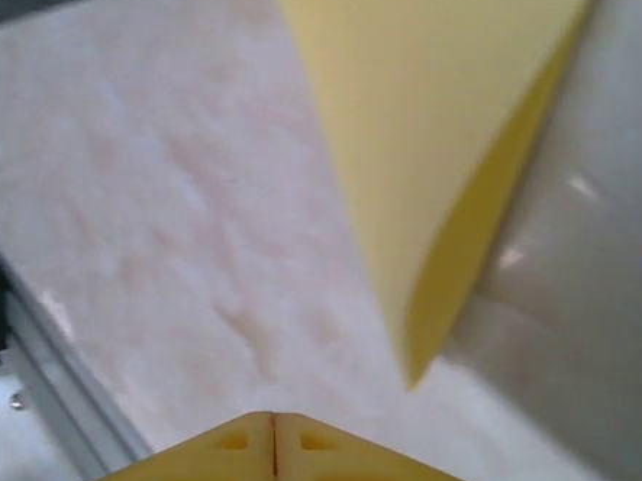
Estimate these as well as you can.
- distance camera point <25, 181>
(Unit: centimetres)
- roughly 23.8 centimetres
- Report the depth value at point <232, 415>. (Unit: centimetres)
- roughly 16.6 centimetres
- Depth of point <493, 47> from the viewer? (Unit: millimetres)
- roughly 91 millimetres
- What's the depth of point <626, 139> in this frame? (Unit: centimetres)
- roughly 8.3 centimetres
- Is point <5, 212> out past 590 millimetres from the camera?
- no
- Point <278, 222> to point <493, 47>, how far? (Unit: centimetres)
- roughly 6.2 centimetres
